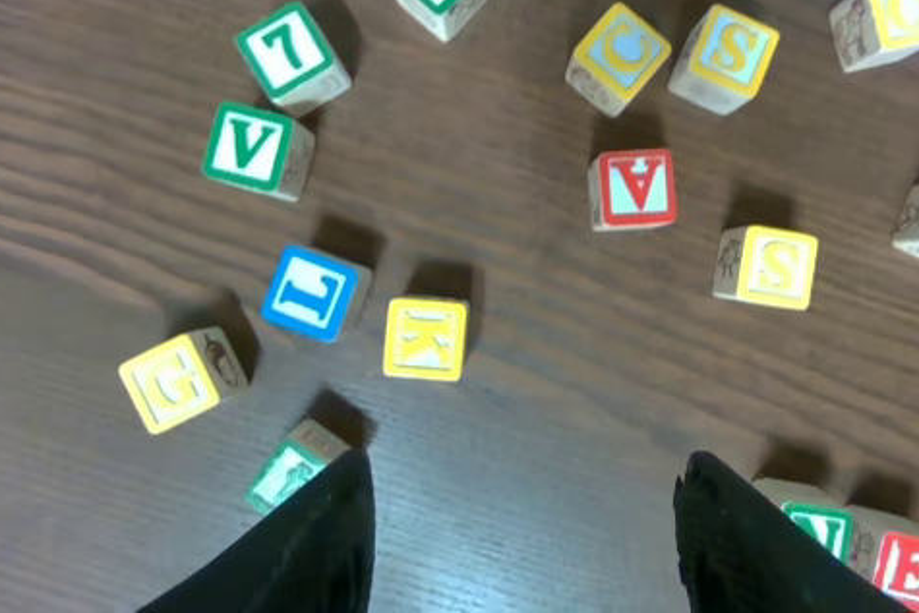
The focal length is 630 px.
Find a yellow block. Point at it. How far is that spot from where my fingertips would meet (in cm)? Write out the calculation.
Where the fingertips would meet: at (515, 488), depth ≈ 9.5 cm
Yellow block: at (424, 341), depth ≈ 24.3 cm
Ahead = object depth − fingertip depth = 24.3 − 9.5 = 14.8 cm
Right of the fingertips ≈ -3.6 cm
Down from the fingertips ≈ -0.5 cm
Straight-line distance = √(ahead² + right² + down²) = √(14.8² + (-3.6)² + (-0.5)²) = 15.2 cm
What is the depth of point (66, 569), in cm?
26.6
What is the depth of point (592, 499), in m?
0.276
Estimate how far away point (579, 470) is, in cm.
27.6
